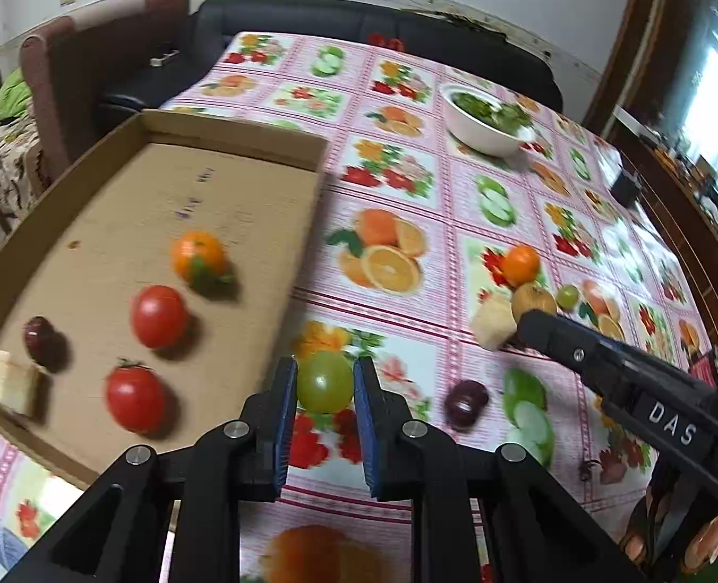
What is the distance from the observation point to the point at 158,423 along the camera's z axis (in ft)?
0.419

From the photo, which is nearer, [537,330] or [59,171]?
[537,330]

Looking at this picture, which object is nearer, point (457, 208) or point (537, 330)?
point (537, 330)

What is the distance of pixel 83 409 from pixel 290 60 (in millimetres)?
534

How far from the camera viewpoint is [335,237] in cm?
25.2

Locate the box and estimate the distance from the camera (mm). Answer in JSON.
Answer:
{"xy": [234, 136], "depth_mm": 270}

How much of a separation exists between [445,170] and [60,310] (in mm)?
387

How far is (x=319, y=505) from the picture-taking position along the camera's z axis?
0.139 m

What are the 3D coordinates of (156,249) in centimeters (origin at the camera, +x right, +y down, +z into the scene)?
(-14.2, -2.9, 19.8)

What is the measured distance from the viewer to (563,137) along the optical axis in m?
0.509

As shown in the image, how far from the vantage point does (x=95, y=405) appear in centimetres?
12.9

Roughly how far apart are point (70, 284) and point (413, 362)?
0.792 ft

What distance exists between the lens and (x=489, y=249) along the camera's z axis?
0.286 metres

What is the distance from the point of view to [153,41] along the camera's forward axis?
0.961 metres

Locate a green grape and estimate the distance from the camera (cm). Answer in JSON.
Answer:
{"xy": [325, 382], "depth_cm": 12.2}

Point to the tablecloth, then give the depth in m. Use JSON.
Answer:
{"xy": [447, 232], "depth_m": 0.288}

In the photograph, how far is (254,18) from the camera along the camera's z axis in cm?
104.5

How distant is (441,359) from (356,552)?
0.427 feet

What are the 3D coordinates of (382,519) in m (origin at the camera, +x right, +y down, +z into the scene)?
(0.015, 0.118, 0.140)

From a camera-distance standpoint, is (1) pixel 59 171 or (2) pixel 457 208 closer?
(2) pixel 457 208
